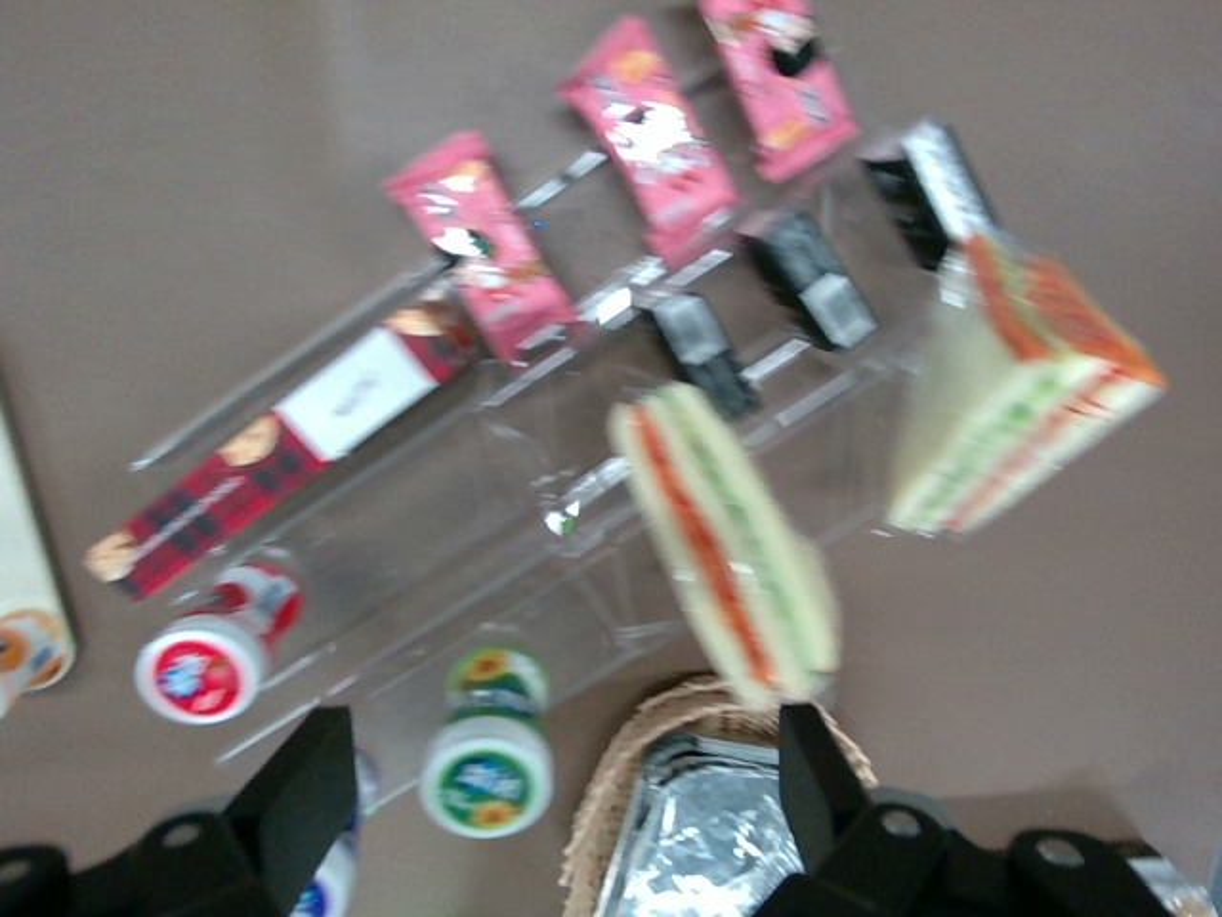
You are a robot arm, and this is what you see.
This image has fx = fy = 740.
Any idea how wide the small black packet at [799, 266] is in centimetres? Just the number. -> 3.4
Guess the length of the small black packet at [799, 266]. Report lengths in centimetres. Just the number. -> 7.6
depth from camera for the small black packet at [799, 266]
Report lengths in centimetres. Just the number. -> 35.8
